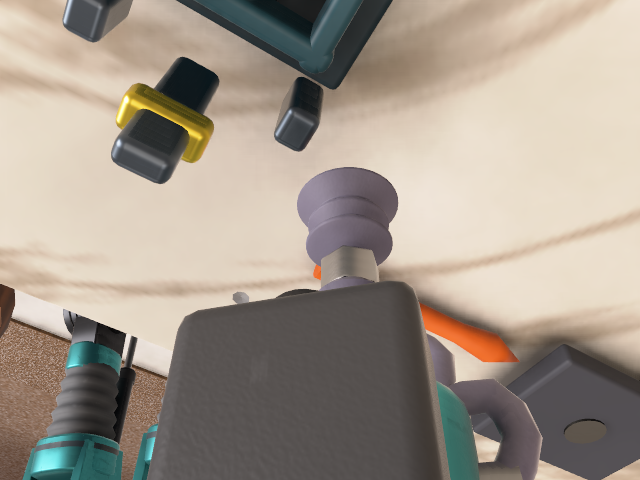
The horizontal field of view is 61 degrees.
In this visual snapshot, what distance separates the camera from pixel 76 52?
0.501ft

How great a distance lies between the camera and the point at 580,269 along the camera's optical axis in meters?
0.189

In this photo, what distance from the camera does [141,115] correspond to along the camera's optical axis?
9.0cm

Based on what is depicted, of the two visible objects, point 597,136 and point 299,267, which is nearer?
point 597,136

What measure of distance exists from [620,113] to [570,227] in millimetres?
40

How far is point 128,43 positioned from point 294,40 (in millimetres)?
56

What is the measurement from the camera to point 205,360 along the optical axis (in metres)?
0.066

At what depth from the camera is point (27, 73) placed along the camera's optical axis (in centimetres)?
15.7

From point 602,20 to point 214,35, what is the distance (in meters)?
0.101

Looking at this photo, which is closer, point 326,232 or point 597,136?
point 326,232

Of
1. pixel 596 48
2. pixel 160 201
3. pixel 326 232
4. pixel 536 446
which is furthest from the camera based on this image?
pixel 160 201

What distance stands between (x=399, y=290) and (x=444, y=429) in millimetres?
29

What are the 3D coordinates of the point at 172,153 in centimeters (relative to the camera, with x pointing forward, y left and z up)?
(8.8, 2.4, 1.4)

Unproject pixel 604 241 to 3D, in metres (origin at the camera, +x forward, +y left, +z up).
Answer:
(0.181, -0.094, -0.001)

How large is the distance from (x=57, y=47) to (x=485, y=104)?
0.121 metres

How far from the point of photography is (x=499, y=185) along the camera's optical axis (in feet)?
0.560

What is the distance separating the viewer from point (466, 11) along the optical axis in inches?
5.51

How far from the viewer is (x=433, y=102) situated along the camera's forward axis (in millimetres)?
155

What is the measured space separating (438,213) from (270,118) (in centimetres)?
6.2

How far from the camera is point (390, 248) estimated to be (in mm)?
126

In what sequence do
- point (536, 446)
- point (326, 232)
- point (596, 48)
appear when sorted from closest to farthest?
1. point (536, 446)
2. point (326, 232)
3. point (596, 48)

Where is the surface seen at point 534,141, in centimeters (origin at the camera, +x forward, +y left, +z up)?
(16.1, -6.3, 2.9)

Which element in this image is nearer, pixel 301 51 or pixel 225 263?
pixel 301 51
